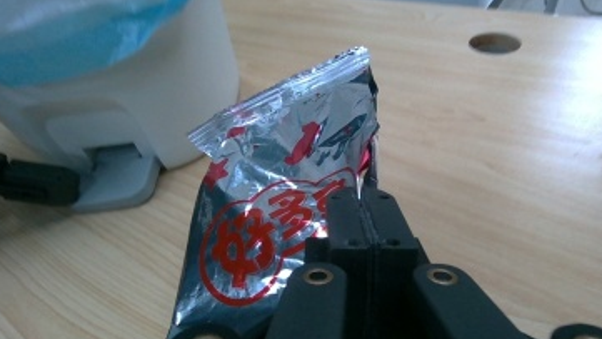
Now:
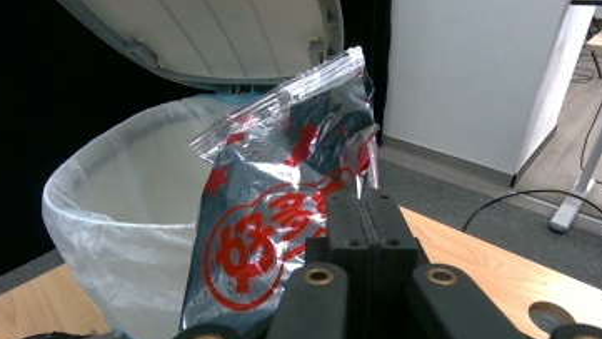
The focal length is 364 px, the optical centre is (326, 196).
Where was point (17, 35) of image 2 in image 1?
out of view
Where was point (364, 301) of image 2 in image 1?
on the gripper
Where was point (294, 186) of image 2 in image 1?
moved
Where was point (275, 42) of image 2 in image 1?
out of view
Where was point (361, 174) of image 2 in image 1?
moved
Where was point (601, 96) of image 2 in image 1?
out of view
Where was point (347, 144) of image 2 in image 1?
moved
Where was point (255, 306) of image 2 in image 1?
moved
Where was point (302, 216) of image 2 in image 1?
moved
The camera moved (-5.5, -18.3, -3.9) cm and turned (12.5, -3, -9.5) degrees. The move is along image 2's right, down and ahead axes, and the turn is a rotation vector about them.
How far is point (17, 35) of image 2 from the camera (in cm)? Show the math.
In image 1: out of view, so can't triangulate
Depth by eye ≈ 94.3 cm
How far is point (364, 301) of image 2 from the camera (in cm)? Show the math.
In image 1: it moves with the camera, so can't triangulate
Depth by eye ≈ 8.1 cm
